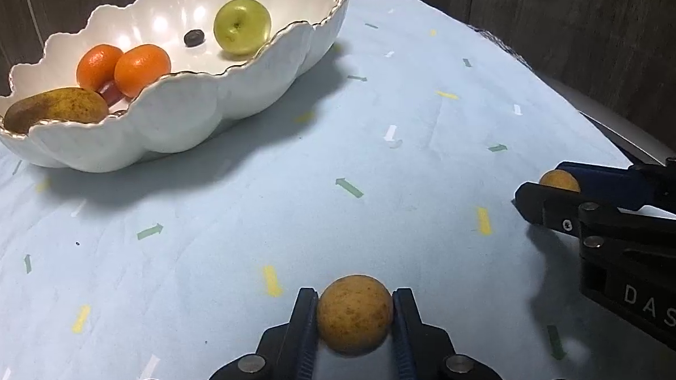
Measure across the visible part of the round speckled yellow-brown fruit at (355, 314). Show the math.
Real size ≈ 2.8 cm
Edges: (355, 274), (355, 357)
Size in the image = 357 - 274 = 83 px
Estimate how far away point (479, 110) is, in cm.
21.3
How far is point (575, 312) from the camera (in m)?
0.121
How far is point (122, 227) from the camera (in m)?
0.153
